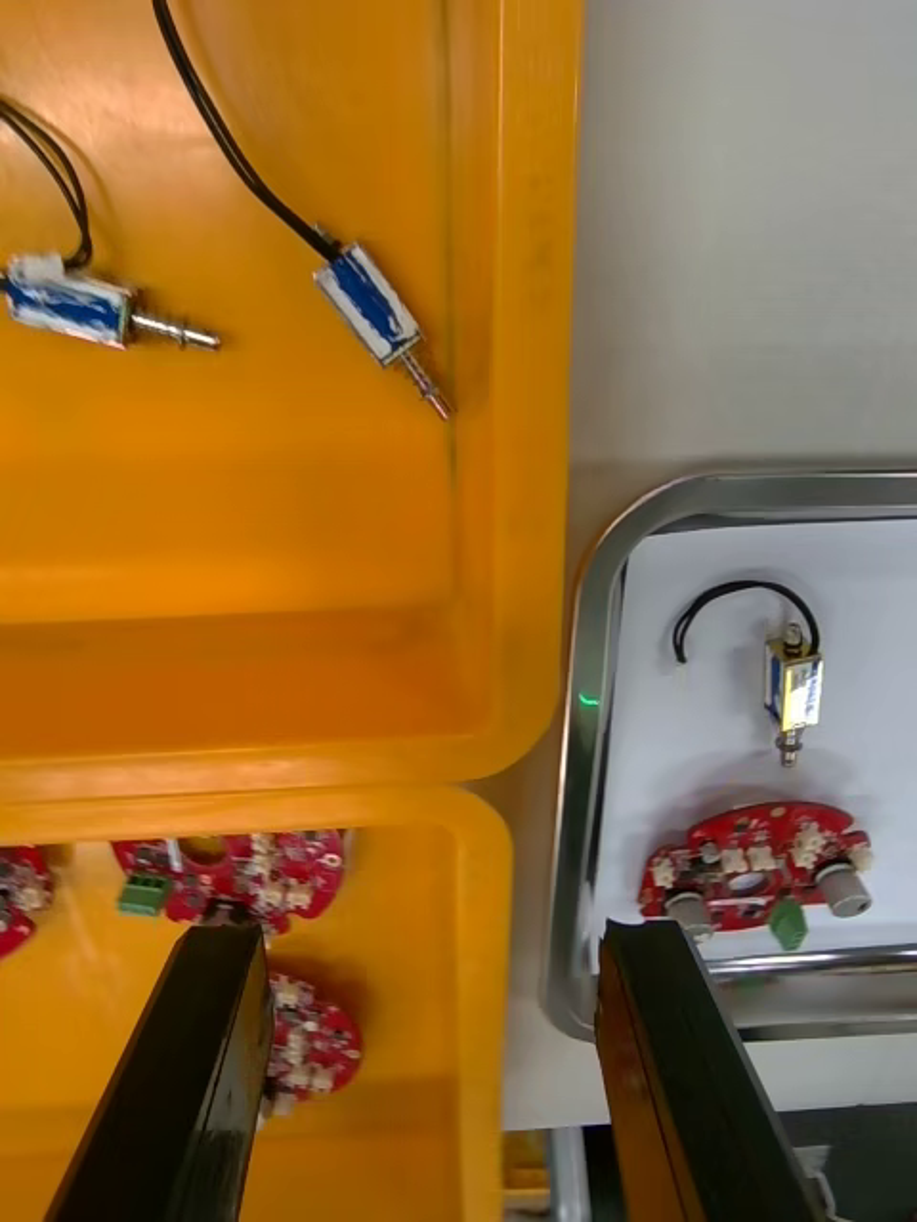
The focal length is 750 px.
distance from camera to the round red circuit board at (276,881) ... 28.4 cm.
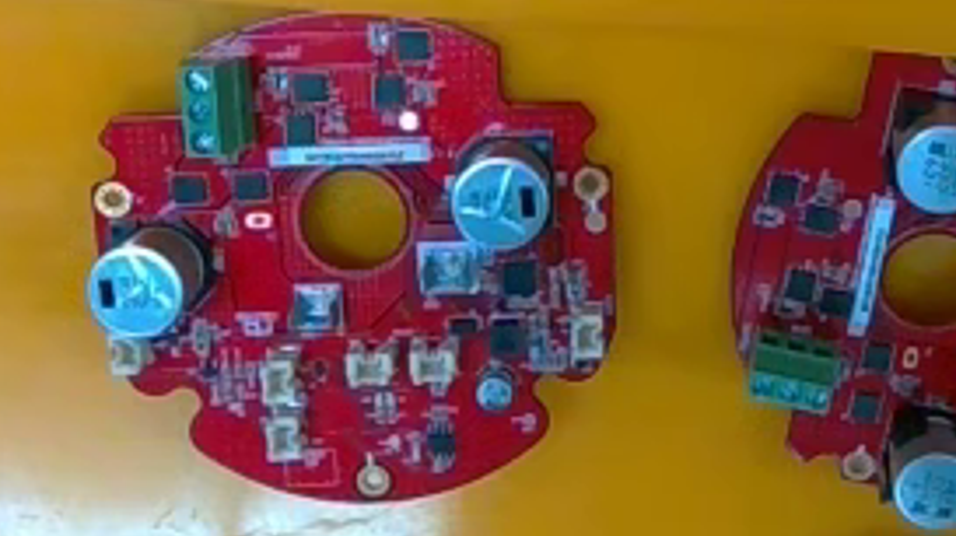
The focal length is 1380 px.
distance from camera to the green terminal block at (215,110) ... 23.1 cm.
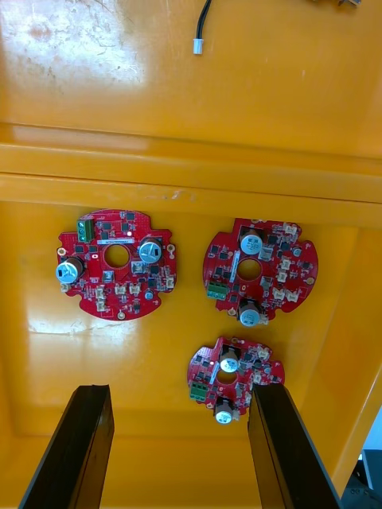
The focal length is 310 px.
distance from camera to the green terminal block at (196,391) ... 29.6 cm.
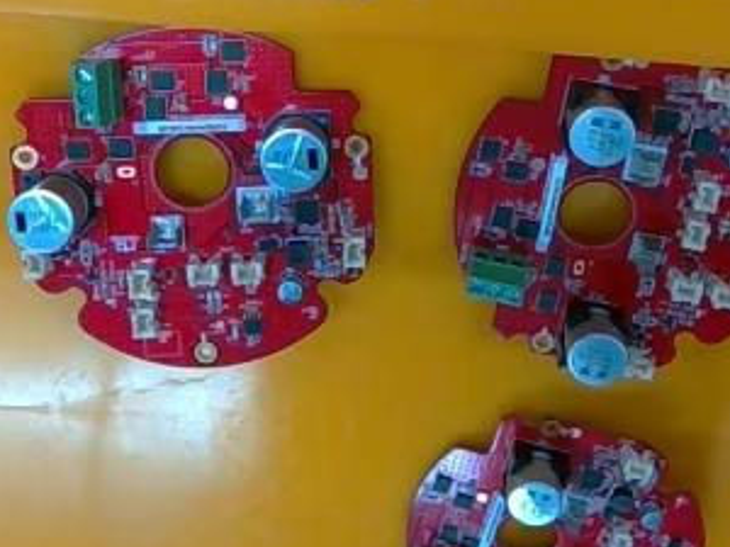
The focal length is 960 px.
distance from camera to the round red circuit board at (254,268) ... 25.0 cm.
